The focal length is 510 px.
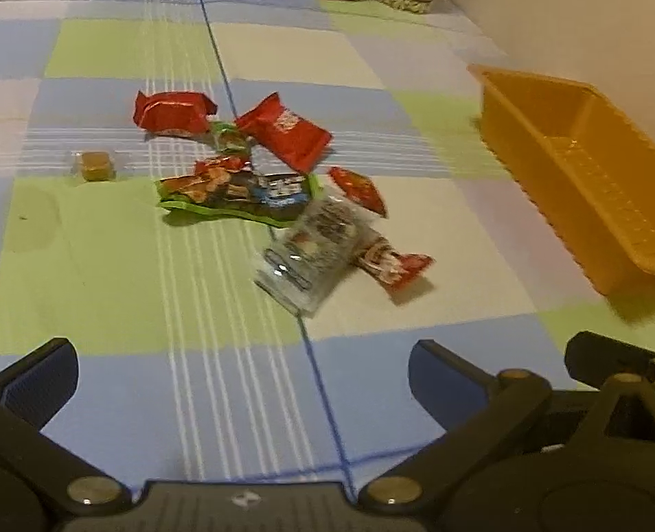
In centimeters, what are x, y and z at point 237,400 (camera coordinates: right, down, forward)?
(-4.4, 6.9, 25.2)

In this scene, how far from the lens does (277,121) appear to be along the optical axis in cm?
38.3

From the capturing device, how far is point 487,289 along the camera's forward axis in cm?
35.1

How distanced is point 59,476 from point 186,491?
18mm

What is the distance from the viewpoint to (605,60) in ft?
1.825

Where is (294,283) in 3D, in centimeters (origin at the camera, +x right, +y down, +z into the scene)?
(-1.9, 1.0, 29.6)

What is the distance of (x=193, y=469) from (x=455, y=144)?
0.379 metres

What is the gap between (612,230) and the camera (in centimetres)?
32.9

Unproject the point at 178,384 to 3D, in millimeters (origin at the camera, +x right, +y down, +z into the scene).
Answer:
(-74, 61, 249)

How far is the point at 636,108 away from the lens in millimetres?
526

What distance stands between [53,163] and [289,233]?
0.599 ft

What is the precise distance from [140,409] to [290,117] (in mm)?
248

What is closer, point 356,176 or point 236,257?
point 236,257

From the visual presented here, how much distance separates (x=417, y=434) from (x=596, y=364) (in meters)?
0.106

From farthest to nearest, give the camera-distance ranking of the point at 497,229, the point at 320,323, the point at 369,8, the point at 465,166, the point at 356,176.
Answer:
the point at 369,8 → the point at 465,166 → the point at 497,229 → the point at 356,176 → the point at 320,323

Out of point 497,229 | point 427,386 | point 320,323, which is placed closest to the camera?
point 427,386

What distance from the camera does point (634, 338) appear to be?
0.354m

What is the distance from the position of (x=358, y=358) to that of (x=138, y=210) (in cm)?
17.1

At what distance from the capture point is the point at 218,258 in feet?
1.028

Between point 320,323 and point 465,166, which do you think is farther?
point 465,166

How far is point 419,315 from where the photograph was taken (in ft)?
1.052

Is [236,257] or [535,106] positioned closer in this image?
[236,257]

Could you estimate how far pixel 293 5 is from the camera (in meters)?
0.634
